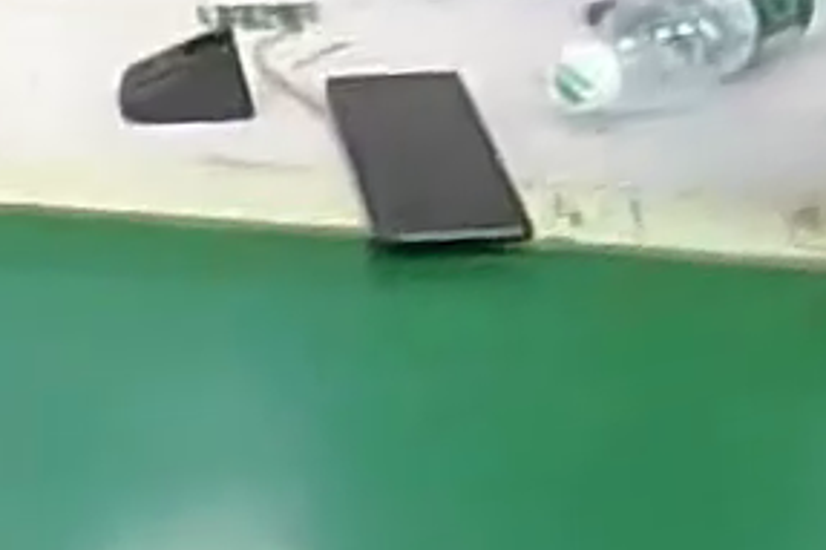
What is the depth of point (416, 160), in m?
0.88
